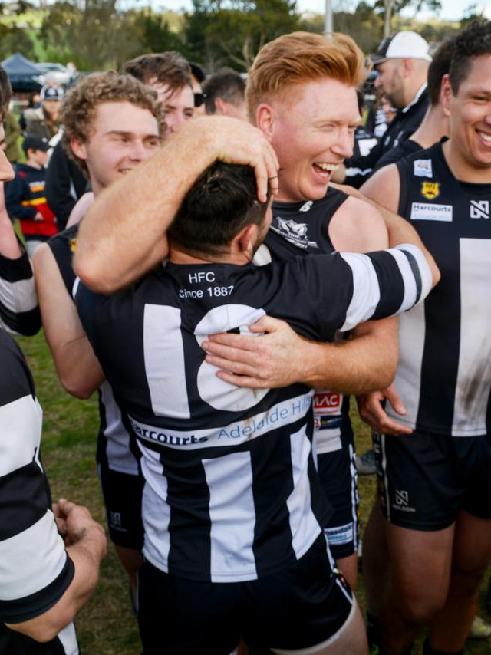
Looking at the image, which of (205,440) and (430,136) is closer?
(205,440)

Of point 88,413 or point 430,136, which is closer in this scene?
point 430,136

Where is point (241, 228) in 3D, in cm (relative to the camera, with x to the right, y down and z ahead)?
(-1, -26, 169)

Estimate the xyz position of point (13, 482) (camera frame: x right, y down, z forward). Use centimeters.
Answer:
(-51, 34, 137)

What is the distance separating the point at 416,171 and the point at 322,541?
62.0 inches

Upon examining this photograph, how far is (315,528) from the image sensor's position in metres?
1.91

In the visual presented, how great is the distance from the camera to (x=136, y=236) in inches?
64.9

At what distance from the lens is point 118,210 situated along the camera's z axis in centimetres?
167

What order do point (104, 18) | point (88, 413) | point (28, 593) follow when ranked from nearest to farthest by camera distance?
point (28, 593)
point (88, 413)
point (104, 18)

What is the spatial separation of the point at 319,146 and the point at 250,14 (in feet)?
187

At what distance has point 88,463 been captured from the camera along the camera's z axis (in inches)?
195

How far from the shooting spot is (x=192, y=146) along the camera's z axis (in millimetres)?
1640

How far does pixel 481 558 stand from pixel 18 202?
21.5 ft

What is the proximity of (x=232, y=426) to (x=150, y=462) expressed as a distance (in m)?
0.30

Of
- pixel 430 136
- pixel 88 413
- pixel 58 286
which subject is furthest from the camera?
pixel 88 413

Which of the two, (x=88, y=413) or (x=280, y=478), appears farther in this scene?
(x=88, y=413)

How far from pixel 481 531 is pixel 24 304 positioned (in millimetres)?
2088

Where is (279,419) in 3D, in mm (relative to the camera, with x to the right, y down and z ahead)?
(98, 263, 1808)

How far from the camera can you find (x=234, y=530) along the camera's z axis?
5.82ft

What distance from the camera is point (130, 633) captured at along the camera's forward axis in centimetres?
337

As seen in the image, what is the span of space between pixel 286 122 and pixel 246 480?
1.27 m

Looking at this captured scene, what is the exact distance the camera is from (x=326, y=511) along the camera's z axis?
2004 mm

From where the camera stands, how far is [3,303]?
7.82ft
